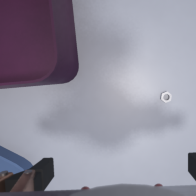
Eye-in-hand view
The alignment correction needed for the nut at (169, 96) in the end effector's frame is 2.5in to the right and 1.9in up.
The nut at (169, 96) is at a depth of 8.9in.
